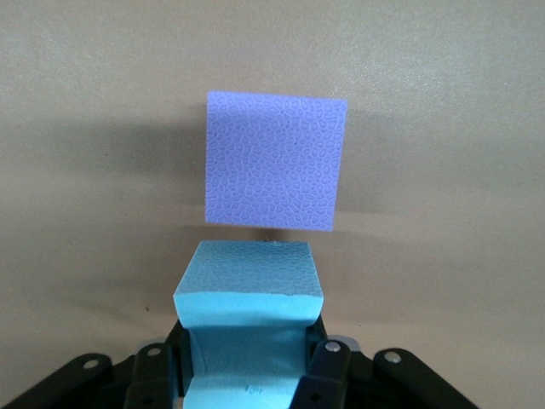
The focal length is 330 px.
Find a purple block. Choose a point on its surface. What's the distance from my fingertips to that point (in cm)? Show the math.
Where the fingertips would meet: pixel (252, 325), depth: about 16.4 cm
Purple block: pixel (275, 160), depth: about 13.7 cm
Forward = object depth - fingertip depth = 13.7 - 16.4 = -2.7 cm
Right of the fingertips: about 1.1 cm
Down from the fingertips: about -7.8 cm
Total distance = sqrt(forward^2 + right^2 + down^2) = sqrt((-2.7)^2 + 1.1^2 + (-7.8)^2) = 8.3 cm
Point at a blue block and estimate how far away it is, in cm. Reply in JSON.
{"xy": [247, 294], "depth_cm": 12.9}
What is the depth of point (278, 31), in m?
0.184
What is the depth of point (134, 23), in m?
0.185
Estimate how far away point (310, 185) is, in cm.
13.9
